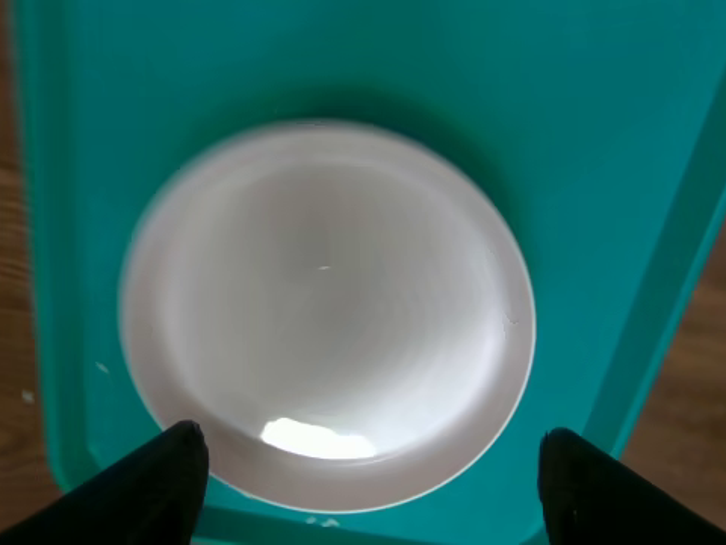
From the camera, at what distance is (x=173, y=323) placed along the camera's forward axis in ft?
0.816

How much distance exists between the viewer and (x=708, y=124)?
0.204m

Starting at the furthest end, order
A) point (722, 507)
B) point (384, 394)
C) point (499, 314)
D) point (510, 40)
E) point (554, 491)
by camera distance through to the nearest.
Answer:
1. point (722, 507)
2. point (384, 394)
3. point (499, 314)
4. point (510, 40)
5. point (554, 491)

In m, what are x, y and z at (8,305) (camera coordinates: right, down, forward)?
(-0.186, 0.017, 0.260)

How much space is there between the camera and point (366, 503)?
262 millimetres

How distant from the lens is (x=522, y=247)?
0.229 metres

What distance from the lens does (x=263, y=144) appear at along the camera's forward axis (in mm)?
213

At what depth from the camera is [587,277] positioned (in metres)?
0.233

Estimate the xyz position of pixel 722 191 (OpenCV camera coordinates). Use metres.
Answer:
(0.156, -0.035, 0.207)

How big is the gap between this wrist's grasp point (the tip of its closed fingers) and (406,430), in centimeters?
17.4

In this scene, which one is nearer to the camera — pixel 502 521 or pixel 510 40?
pixel 510 40

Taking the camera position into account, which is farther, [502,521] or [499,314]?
[502,521]

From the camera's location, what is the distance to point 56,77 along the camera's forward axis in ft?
0.690

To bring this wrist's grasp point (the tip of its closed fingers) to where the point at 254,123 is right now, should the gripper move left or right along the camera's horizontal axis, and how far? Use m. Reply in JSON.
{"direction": "left", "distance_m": 0.049}

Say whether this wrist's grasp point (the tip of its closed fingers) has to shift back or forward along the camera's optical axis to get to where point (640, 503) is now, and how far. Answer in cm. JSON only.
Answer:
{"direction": "back", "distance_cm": 3.2}

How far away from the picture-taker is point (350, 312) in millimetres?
239

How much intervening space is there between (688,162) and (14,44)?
11.75 inches

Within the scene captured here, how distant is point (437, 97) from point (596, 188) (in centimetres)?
8.3

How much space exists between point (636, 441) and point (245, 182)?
9.70 inches

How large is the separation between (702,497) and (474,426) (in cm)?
15.0

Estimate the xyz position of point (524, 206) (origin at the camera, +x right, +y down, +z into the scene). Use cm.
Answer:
(7.4, -3.0, 22.3)

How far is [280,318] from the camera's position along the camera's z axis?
0.244 m

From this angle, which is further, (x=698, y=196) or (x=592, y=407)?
(x=592, y=407)

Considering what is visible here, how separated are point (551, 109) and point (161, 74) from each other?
0.552 feet

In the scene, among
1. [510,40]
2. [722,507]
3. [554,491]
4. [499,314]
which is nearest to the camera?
[554,491]

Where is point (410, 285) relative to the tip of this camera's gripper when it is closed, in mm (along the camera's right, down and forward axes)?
(21, -28, 138)
